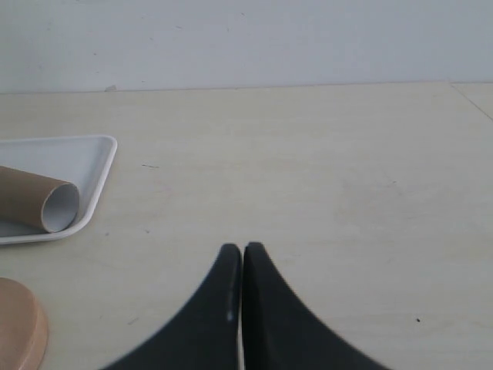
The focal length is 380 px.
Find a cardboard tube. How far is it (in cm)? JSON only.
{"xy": [36, 200], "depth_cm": 35.8}
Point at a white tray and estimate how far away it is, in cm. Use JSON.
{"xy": [78, 159], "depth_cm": 48.7}
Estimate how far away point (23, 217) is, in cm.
36.5
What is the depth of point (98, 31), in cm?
61.0
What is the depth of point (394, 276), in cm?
32.8
